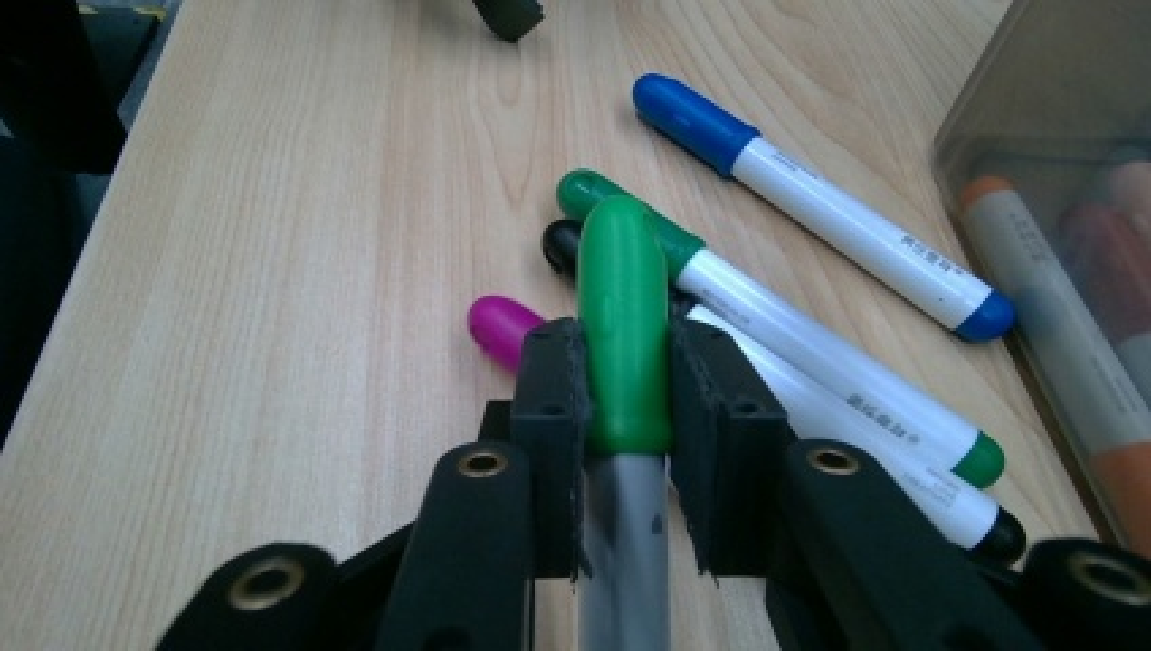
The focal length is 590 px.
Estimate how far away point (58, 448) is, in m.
0.138
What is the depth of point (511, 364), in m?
0.151
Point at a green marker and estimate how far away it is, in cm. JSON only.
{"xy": [946, 440], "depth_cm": 13.9}
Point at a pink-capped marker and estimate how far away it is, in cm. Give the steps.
Pixel: (500, 321)
Opposite edges: (486, 351), (514, 302)
Apparent size = √((514 − 486)² + (351 − 302)²) = 56 px
True size ≈ 1.5 cm
Depth = focal length × true size ÷ apparent size = 590 × 1.5 ÷ 56 = 15.8 cm
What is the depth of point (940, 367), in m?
0.164
